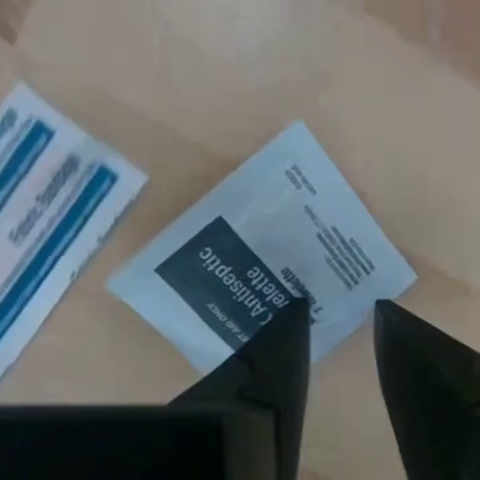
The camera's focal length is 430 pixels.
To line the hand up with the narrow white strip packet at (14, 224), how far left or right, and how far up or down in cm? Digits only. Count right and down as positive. -6.5, -3.0
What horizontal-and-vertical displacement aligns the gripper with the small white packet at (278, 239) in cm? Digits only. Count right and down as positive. -1.5, -2.5
